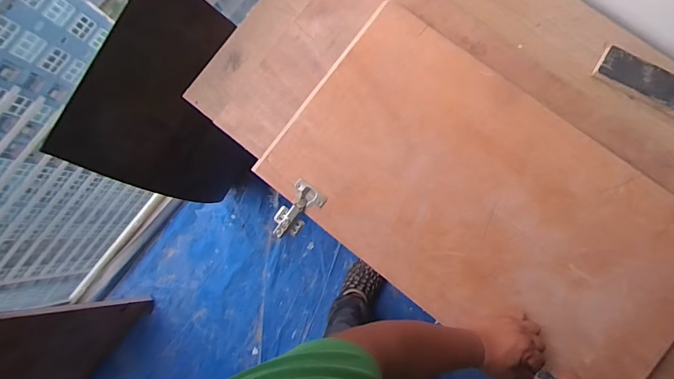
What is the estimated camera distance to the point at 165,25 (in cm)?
74.4

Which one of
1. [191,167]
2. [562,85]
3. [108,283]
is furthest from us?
[108,283]

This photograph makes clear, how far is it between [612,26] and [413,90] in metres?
0.385

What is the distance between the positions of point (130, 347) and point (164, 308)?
0.171 m

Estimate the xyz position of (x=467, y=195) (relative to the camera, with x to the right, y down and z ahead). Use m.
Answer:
(0.224, 0.010, 0.687)

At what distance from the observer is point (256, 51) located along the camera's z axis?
0.779m

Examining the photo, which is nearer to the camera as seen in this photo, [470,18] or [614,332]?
[614,332]

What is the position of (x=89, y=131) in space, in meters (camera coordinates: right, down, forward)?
(-0.435, -0.103, 0.700)

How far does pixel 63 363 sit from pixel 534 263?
4.419 feet

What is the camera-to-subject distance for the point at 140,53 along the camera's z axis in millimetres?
719

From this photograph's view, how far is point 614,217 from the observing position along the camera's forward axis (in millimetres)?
659

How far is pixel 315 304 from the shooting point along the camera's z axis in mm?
1362

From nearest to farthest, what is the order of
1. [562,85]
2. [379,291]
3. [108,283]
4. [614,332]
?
[614,332]
[562,85]
[379,291]
[108,283]

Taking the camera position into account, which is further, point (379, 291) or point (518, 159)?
point (379, 291)

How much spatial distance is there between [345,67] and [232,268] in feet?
2.994

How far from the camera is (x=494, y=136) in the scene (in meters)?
0.684

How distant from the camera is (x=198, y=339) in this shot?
4.623ft

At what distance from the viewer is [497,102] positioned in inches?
27.08

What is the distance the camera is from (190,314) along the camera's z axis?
1419mm

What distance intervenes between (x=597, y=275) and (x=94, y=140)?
35.33 inches

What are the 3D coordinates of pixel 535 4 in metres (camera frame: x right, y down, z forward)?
(0.369, -0.343, 0.740)

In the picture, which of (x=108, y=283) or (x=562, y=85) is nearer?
(x=562, y=85)

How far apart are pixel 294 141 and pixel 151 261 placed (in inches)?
39.30
